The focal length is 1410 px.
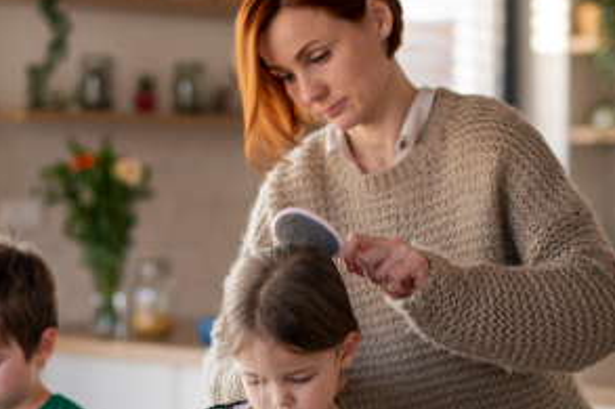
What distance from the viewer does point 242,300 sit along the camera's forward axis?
5.20 ft

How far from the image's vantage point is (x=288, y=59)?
6.09ft

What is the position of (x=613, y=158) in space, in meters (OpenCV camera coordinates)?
(1.36, -0.20, 6.36)

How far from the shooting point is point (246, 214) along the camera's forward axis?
4.97 metres

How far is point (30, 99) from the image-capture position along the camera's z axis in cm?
431

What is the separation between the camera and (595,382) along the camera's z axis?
9.63 feet

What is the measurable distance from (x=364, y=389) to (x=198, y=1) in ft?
9.62

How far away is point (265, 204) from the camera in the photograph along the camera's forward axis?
1973 mm

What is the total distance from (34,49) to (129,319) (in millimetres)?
904

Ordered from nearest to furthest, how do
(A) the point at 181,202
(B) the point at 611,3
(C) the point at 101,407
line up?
(C) the point at 101,407
(A) the point at 181,202
(B) the point at 611,3

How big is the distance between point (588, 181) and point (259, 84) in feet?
14.9

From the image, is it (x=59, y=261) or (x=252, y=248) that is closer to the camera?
(x=252, y=248)

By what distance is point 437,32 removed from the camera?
18.9ft

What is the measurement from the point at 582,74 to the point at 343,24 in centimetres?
444

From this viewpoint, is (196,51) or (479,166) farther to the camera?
(196,51)

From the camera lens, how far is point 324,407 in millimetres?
1572

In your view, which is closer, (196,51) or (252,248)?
(252,248)

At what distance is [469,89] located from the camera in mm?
5908

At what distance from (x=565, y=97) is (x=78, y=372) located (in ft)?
9.35

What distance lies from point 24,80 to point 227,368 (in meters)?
2.74

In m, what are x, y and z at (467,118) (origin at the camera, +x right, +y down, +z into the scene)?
(0.21, -0.11, 1.85)

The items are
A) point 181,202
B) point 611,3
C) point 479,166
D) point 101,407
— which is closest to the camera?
point 479,166

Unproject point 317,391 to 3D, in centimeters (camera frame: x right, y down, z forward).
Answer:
(1, 21, 156)
